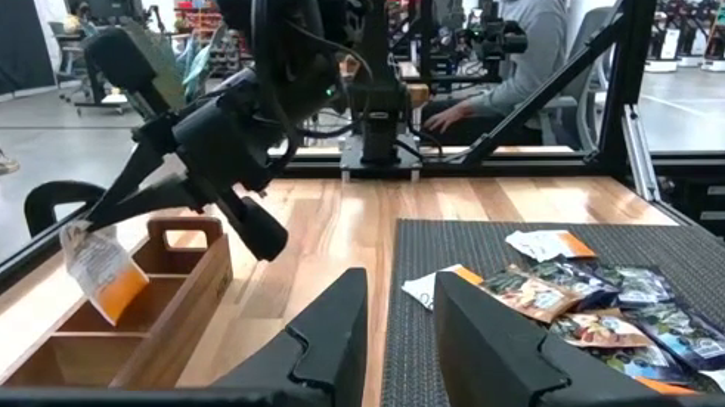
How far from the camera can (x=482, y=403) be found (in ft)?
0.249

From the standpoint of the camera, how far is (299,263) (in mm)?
507

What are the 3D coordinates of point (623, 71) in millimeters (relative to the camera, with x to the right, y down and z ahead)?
(378, -191, 686)

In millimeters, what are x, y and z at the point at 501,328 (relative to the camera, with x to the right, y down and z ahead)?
(22, 19, 74)

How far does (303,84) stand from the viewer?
340 millimetres

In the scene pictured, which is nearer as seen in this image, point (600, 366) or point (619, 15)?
point (600, 366)

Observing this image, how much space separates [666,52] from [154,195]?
4960 mm

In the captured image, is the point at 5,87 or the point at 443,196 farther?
the point at 5,87

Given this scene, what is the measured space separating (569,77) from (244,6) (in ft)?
1.751

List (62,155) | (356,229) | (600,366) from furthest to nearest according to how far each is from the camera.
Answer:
(62,155) > (356,229) > (600,366)

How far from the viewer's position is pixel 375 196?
68.5 centimetres

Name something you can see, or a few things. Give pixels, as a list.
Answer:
- person (548, 49)
- tray (129, 329)

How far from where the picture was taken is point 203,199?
13.36 inches

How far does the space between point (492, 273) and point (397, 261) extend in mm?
96

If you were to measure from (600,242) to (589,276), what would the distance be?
9.8 centimetres

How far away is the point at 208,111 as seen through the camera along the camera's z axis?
29.9 cm

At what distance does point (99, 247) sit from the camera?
34.2 cm

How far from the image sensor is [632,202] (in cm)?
63.1
